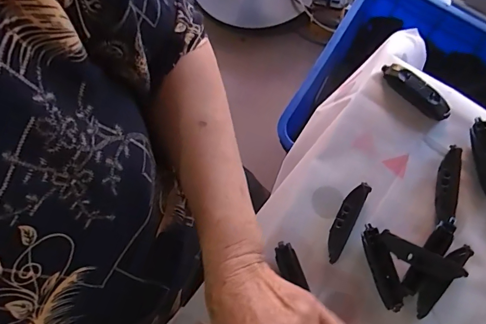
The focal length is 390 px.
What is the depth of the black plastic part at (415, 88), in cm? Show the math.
Opposite edges: (383, 65), (447, 117)
True span ≈ 8.5 cm
Span in pixels = √((447 − 383)² + (117 − 65)²) = 82 px
Distance from the camera = focal length × true span / span in pixels = 390 × 8.5 / 82 = 40.4 cm
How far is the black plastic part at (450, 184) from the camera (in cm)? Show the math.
Opposite edges: (452, 145), (443, 221)
True span ≈ 7.6 cm
Span in pixels = √((452 − 443)² + (221 − 145)²) = 77 px
Distance from the camera = focal length × true span / span in pixels = 390 × 7.6 / 77 = 38.5 cm
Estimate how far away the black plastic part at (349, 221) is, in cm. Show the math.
Opposite edges: (366, 183), (329, 262)
True span ≈ 8.4 cm
Span in pixels = √((366 − 329)² + (262 − 183)²) = 87 px
Distance from the camera = focal length × true span / span in pixels = 390 × 8.4 / 87 = 37.7 cm
